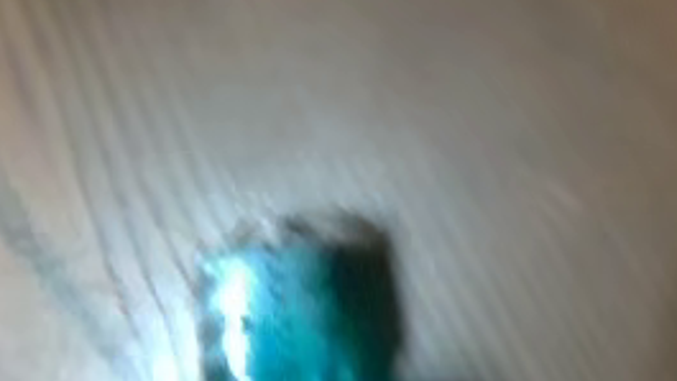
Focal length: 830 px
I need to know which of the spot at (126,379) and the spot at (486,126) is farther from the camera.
spot at (126,379)

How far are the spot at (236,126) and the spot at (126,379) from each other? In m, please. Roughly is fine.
0.08

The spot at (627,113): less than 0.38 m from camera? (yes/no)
Yes

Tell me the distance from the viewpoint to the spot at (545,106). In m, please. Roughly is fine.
0.20

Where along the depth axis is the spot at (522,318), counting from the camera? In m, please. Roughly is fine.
0.20

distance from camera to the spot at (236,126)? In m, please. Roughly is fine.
0.23

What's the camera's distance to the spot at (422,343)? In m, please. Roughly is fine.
0.21

